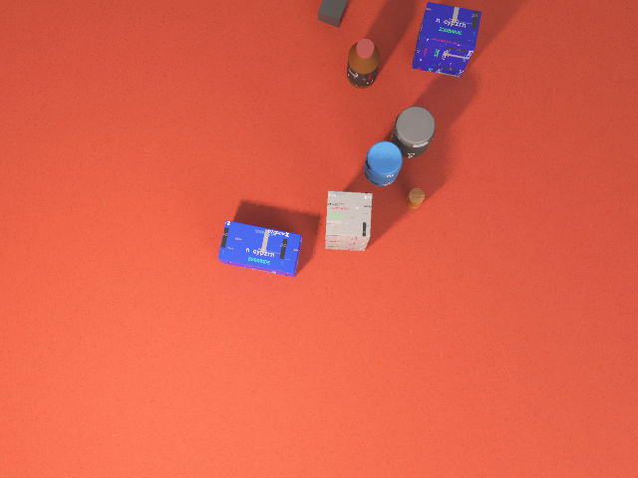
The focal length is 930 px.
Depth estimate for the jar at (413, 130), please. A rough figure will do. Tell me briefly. Depth: 1.6 metres.
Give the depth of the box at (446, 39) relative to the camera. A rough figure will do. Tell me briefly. 1.6 metres, roughly.
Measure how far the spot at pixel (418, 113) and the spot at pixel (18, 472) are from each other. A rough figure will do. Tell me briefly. About 0.9 metres apart.
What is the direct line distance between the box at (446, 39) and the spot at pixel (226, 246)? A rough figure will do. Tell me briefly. The distance is about 0.5 metres.
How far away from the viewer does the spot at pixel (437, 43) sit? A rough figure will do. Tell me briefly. Close to 1.6 metres.
